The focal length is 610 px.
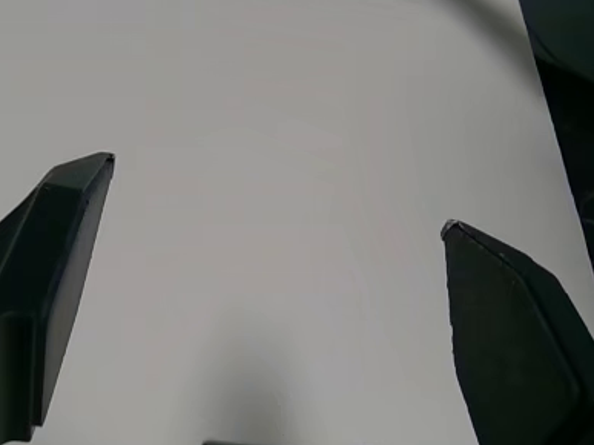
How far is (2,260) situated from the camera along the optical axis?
81 mm

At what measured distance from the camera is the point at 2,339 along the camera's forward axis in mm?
75

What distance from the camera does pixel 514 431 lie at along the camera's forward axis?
0.10m

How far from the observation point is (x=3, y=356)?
7.6 cm

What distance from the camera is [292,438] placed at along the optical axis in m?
0.20

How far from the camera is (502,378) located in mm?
102

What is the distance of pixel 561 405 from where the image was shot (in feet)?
0.29

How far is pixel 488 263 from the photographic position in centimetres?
11.1
